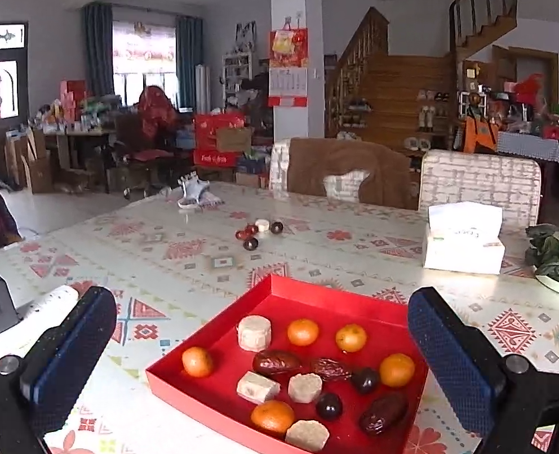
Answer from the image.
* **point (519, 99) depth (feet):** 8.1
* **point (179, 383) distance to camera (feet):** 1.0
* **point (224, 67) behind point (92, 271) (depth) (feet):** 20.7
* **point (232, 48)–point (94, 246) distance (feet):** 23.3
